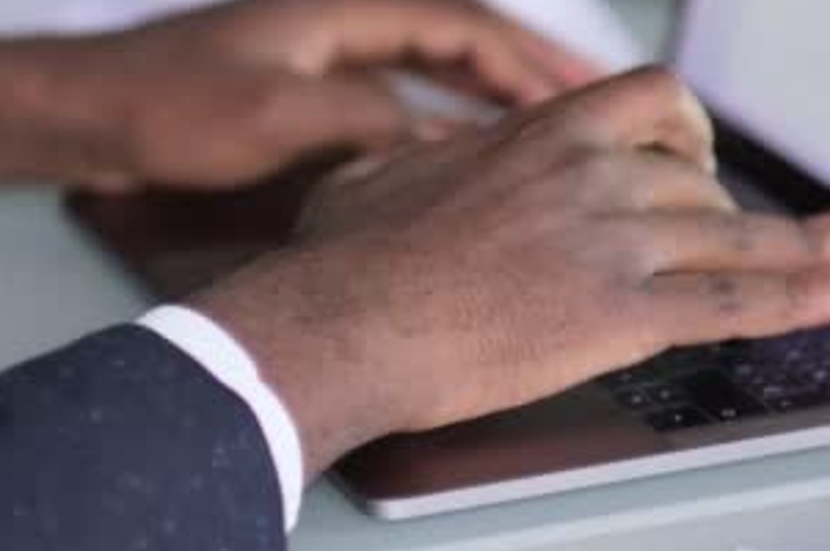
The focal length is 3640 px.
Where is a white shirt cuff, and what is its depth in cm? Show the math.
Location: (244, 387)
Endpoints: (177, 307), (304, 489)
Span in pixels = √((304 − 177)² + (489 − 307)²) = 222 px
True span ≈ 7.0 cm
Distance from the camera = focal length × true span ÷ span in pixels = 3640 × 7.0 ÷ 222 = 114.8 cm
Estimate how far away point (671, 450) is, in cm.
118.4
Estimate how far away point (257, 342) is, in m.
1.157
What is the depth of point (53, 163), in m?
1.407
